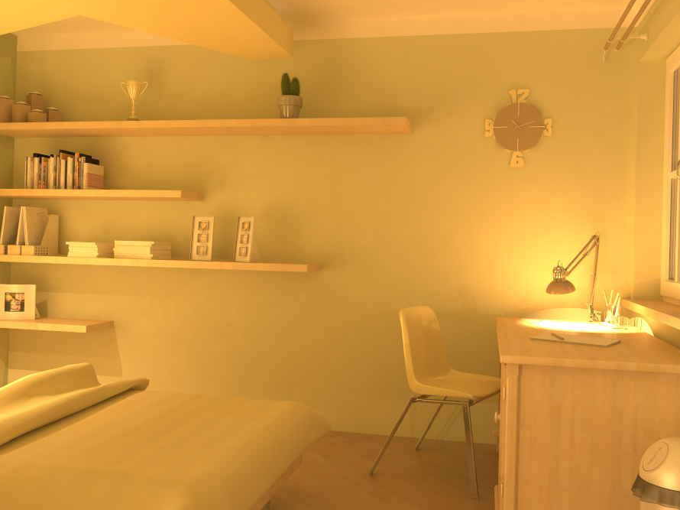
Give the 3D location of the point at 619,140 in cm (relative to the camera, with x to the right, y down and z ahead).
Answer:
(150, -62, 364)

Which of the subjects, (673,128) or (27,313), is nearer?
(673,128)

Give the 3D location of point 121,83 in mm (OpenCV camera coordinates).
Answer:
(-1329, -1040, 4108)

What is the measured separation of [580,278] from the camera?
3.68 metres

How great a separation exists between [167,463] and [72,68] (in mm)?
3200

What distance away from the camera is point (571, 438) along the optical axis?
231 cm

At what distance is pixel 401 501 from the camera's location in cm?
289

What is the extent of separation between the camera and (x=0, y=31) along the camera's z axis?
3.54m

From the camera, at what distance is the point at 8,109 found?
4172mm

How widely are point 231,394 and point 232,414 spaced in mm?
1550

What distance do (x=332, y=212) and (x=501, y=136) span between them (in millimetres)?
1050

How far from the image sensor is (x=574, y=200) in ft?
12.1

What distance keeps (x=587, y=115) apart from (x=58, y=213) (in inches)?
129

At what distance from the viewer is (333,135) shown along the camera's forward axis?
13.0ft

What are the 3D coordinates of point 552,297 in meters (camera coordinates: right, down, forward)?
(1.16, 0.23, 3.72)

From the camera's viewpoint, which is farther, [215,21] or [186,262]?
[186,262]

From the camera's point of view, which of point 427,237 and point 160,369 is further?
point 160,369

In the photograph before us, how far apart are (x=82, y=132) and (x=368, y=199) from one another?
1809 millimetres

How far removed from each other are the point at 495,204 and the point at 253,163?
1450 millimetres

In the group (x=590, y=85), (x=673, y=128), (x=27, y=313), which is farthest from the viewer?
(x=27, y=313)

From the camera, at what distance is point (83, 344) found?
4.33 m

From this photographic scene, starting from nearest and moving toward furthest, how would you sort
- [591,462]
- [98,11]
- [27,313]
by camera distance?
[591,462] < [98,11] < [27,313]

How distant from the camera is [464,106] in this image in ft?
12.5
